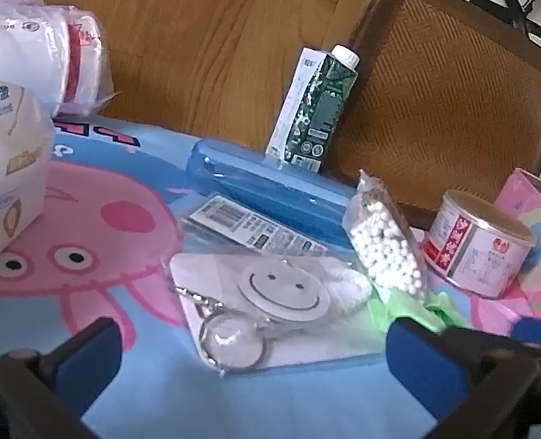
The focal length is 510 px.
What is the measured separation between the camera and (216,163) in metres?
0.340

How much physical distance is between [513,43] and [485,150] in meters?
0.149

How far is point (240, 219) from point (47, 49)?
0.651ft

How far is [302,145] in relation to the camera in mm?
502

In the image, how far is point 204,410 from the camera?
0.596ft

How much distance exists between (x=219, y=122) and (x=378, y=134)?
7.26 inches

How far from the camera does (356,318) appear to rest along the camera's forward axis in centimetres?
25.4

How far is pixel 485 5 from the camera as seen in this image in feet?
1.864

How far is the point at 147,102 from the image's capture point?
1.669 ft

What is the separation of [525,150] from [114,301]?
638 mm

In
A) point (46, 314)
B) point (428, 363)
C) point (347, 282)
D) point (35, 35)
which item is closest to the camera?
point (428, 363)

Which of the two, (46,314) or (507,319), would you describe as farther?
(507,319)

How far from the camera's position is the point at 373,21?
521 millimetres

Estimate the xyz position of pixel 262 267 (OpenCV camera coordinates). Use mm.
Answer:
(-4, 23, 245)

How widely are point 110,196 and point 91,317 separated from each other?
0.375 feet

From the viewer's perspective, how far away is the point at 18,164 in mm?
197

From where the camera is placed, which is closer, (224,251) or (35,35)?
(224,251)

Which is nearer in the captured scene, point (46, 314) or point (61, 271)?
point (46, 314)

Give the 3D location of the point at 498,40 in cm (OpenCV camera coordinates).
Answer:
(29.1, -22.6, 57.3)

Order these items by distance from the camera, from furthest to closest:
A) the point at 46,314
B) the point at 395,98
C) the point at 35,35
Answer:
the point at 395,98 → the point at 35,35 → the point at 46,314

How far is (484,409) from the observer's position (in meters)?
0.075

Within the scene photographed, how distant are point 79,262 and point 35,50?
199 millimetres

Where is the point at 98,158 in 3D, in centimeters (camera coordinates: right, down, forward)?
(-12.2, -4.2, 34.5)
